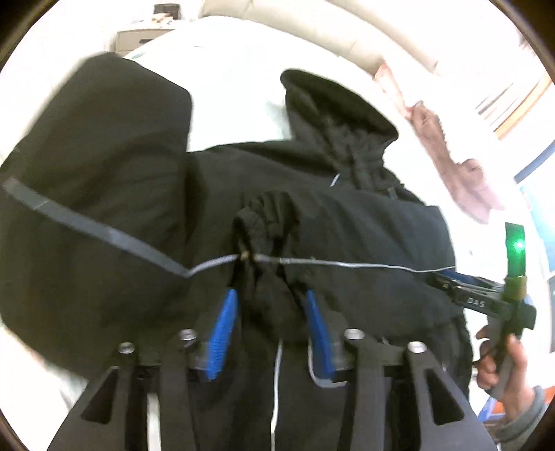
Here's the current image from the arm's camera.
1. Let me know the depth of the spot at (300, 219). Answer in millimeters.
179 millimeters
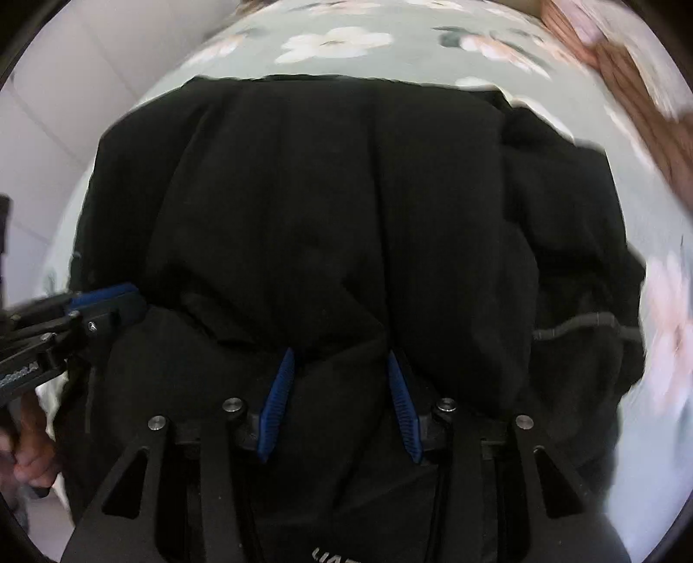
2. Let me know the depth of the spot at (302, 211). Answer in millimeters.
95 millimeters
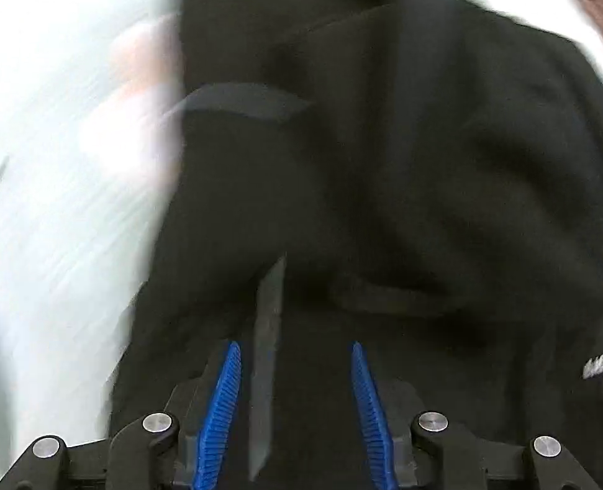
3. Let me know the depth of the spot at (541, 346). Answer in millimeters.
199 millimeters
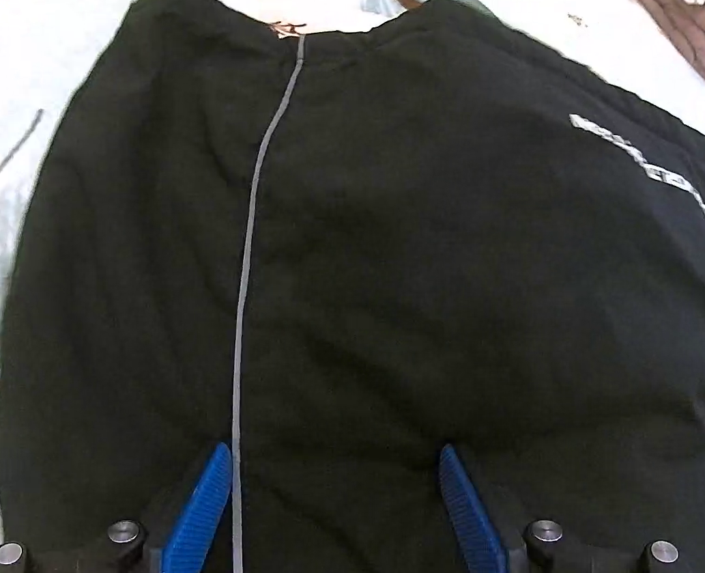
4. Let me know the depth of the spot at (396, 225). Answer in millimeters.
129 millimeters
